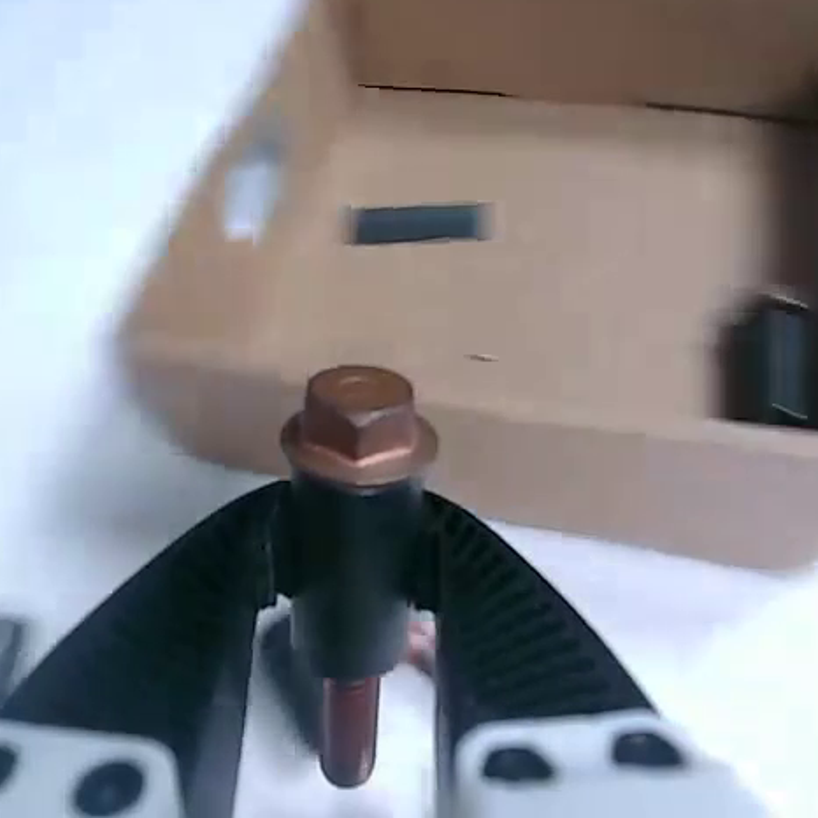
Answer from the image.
1. To centre the cardboard box at (671, 143) in the photo, should the camera be panned right or left?
A: left B: right
B
2. Suppose the right side of the image were blacked out. Would the part of the cardboard box at (671, 143) be hidden?
A: yes B: no
A
